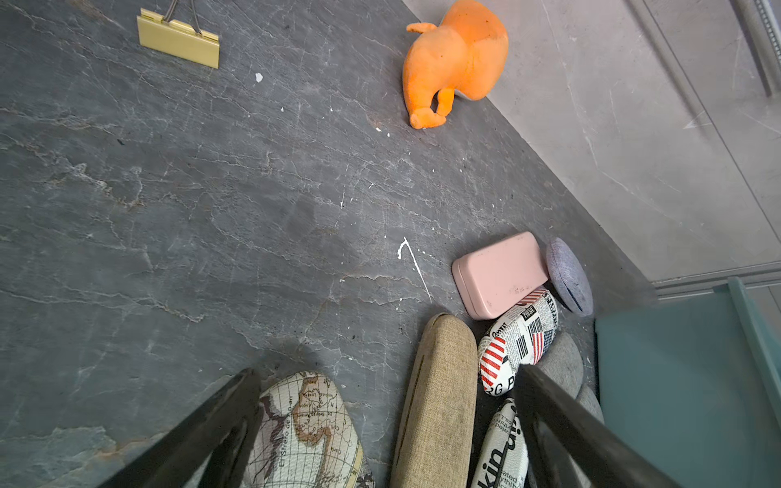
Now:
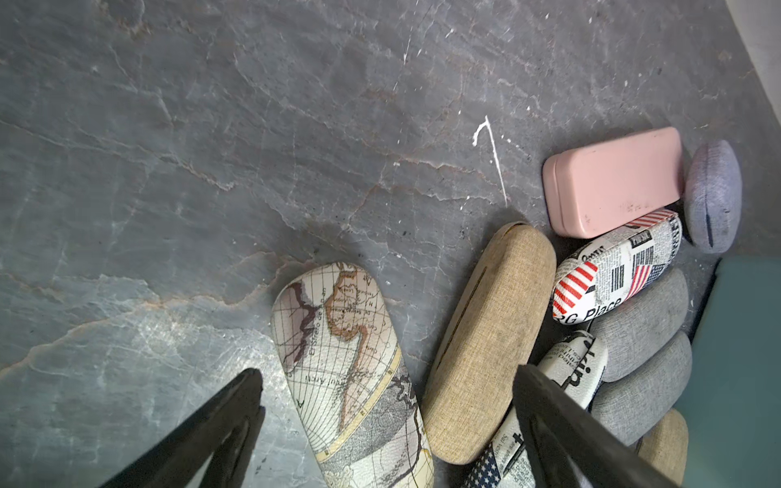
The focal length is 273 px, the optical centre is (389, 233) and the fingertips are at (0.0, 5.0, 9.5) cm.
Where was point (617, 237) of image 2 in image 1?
[513, 314]
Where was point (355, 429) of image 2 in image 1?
out of view
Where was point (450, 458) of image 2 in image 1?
out of view
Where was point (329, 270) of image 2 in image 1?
[294, 379]
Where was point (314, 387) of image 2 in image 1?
out of view
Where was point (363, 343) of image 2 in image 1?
[328, 444]
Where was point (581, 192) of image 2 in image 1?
[480, 284]
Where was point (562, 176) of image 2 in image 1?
[465, 274]
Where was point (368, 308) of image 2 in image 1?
[330, 409]
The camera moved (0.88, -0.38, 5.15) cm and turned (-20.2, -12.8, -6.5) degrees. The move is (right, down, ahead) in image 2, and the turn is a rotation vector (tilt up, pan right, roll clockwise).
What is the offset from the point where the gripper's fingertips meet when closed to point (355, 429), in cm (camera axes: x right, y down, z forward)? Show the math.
Same point in image 1: out of view, so can't triangulate
Depth ≈ 14.7 cm
Right of the camera ≈ -1.8 cm
Down from the camera ≈ 9.9 cm
From the fingertips = (right, down, depth) - fingertips = (-1.8, 9.9, 14.7) - (0.0, 5.0, 9.5) = (-1.8, 4.9, 5.2) cm
Is that point where the fingertips would close? no
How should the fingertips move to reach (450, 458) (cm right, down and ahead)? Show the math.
Same point in image 1: out of view, so can't triangulate
Depth ≈ 17.9 cm
Right of the camera ≈ 4.0 cm
Down from the camera ≈ 13.8 cm
From the fingertips = (right, down, depth) - fingertips = (4.0, 13.8, 17.9) - (0.0, 5.0, 9.5) = (4.0, 8.8, 8.4) cm
Is that point where the fingertips would close? no
